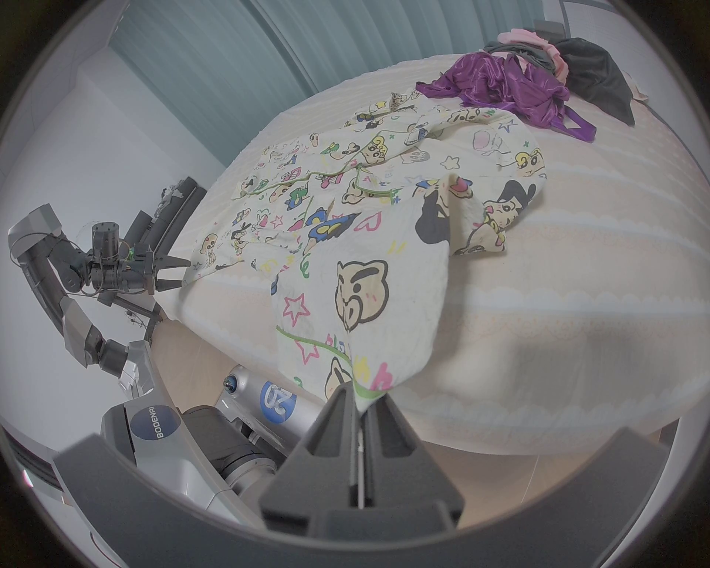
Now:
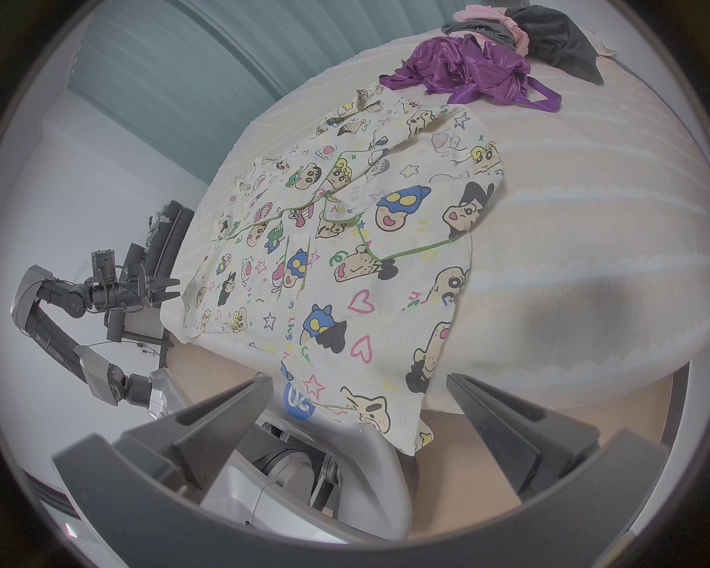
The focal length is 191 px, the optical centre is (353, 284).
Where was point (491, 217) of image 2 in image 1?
[524, 231]
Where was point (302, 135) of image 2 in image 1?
[331, 127]
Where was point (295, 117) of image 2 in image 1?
[324, 112]
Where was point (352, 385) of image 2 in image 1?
hidden
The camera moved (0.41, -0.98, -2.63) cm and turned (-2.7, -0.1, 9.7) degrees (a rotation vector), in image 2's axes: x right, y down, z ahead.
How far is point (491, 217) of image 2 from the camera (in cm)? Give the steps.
In image 1: (524, 231)
Lens distortion: too large to triangulate
Depth by eye ≈ 14.1 cm
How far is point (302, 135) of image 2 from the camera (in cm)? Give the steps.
In image 1: (331, 127)
Lens distortion: too large to triangulate
Depth by eye ≈ 39.2 cm
